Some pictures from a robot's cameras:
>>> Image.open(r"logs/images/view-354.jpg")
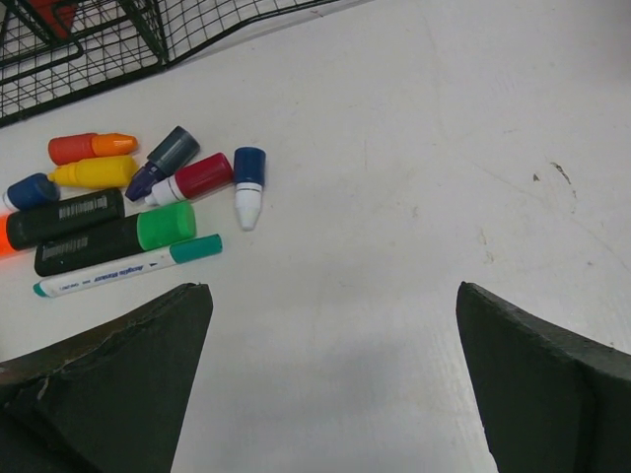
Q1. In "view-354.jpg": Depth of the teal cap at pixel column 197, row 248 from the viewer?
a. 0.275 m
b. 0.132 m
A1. a

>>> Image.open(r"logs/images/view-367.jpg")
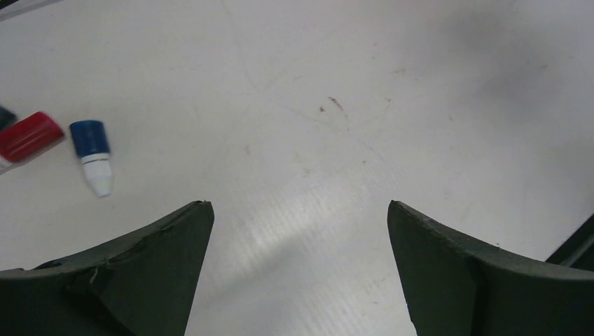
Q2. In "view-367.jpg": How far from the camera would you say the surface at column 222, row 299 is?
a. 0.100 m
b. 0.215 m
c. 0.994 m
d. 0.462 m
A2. b

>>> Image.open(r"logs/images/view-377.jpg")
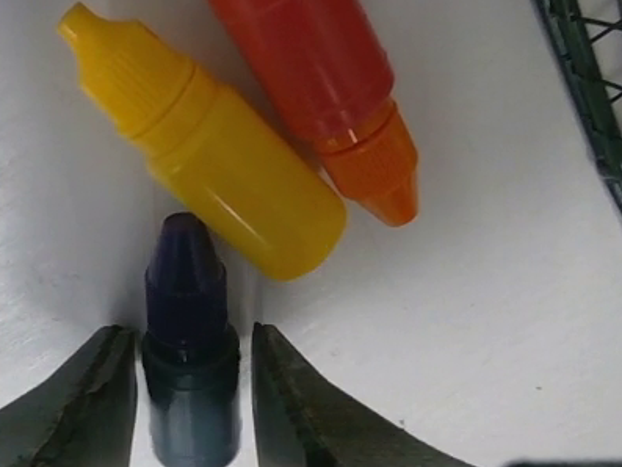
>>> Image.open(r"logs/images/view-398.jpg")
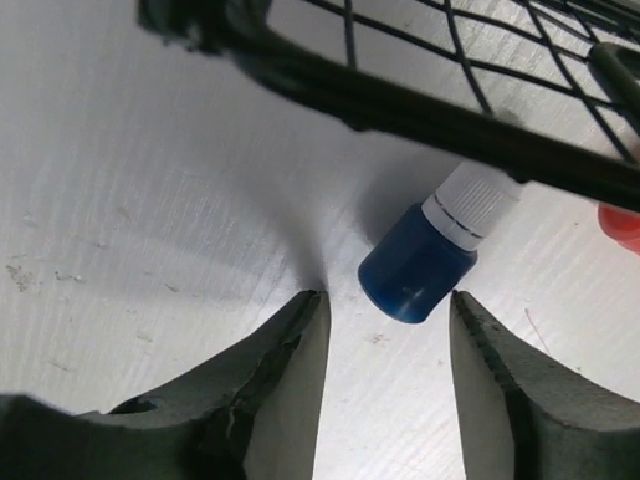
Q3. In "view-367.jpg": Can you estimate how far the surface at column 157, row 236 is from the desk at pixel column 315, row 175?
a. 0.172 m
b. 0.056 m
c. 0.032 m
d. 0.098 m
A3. a

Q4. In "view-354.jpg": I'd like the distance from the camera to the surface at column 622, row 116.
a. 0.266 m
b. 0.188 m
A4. a

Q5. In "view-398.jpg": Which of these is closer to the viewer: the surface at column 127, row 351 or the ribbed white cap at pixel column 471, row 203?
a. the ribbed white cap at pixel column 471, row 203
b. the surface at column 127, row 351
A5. a

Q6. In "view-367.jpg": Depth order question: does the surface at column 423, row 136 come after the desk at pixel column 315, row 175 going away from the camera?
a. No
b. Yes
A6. b

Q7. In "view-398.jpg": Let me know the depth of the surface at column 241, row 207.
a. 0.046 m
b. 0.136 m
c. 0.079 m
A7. b

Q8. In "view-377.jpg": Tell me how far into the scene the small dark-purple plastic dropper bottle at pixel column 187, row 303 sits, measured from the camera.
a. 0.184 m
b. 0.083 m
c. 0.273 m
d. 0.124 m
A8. d

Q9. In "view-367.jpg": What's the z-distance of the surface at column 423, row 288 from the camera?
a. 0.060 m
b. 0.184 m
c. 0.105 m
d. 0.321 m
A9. c

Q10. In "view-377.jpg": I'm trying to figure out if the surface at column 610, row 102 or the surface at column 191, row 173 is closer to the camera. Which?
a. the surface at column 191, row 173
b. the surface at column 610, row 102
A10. a

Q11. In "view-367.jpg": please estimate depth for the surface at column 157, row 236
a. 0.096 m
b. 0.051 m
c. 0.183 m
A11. a

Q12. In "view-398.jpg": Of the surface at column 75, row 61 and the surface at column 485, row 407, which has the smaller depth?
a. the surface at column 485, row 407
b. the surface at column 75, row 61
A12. a

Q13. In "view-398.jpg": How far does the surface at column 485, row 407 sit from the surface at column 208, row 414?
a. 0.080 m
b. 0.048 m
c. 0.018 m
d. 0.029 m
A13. b

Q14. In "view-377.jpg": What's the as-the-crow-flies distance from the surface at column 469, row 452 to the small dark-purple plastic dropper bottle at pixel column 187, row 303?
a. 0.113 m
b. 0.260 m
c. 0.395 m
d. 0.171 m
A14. a

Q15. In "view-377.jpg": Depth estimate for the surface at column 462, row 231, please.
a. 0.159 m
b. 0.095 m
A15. a

